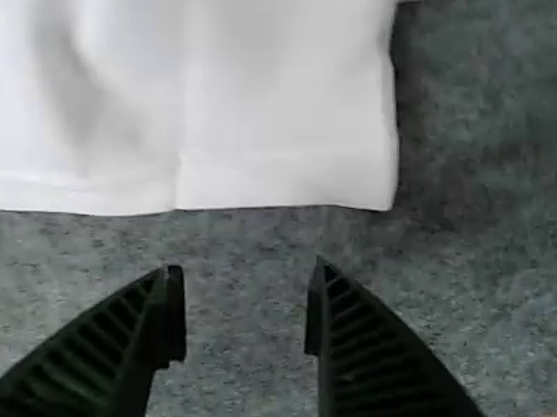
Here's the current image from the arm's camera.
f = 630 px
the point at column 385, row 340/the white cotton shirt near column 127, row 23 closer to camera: the point at column 385, row 340
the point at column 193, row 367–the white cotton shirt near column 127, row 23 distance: 121 millimeters
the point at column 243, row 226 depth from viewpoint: 199 millimeters
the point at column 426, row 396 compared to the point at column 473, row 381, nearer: the point at column 426, row 396
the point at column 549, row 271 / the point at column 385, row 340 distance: 128 millimeters
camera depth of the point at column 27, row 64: 161 millimeters
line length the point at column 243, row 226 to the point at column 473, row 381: 104 millimeters
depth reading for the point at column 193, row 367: 222 millimeters
